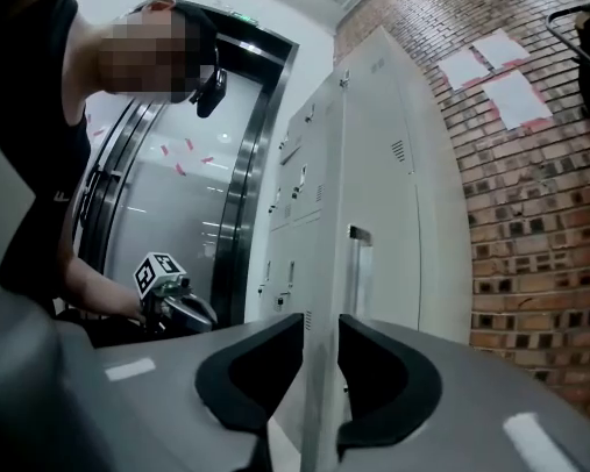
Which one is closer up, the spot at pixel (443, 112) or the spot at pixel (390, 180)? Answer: spot at pixel (390, 180)
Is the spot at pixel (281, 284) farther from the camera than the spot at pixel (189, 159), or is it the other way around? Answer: spot at pixel (189, 159)
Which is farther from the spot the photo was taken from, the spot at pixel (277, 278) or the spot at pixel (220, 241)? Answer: spot at pixel (220, 241)
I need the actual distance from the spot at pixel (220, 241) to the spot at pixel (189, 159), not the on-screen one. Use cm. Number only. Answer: 61.5
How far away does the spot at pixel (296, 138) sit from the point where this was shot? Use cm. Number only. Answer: 98.3
